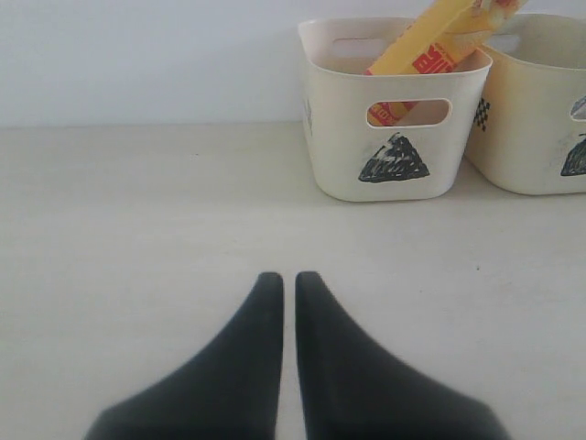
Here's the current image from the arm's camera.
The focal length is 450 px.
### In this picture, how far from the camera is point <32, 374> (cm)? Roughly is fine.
30 centimeters.

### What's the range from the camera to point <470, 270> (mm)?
391 millimeters.

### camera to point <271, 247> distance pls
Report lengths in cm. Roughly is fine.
42 centimeters.

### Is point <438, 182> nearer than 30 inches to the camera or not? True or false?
True.

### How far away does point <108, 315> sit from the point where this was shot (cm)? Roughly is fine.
35 centimeters.

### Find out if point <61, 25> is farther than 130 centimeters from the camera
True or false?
False.

